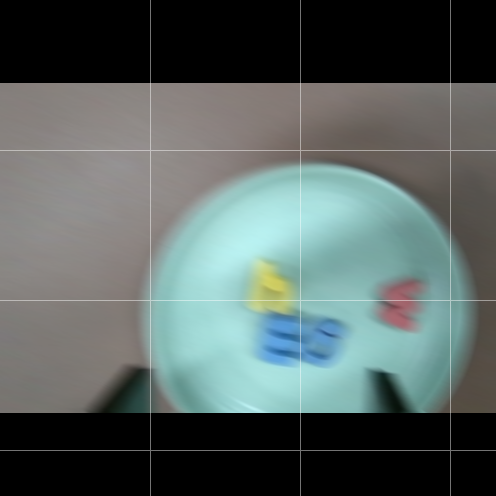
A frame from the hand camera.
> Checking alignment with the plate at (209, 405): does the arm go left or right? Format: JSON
{"estimate": "left"}
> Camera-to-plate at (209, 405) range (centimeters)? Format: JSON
{"estimate_cm": 28.0}
